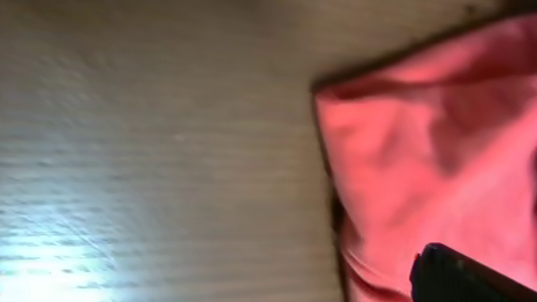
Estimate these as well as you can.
Where is the cloth located at (464, 140) left-right relative to the gripper fingers, and how far? In inches, please. Answer in JSON. Positive means left.
Answer: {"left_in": -4.6}
How far must the end effector move forward until its tips are level with the cloth located at (464, 140)? In inches, please. Answer in JSON.
Answer: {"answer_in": 4.0}
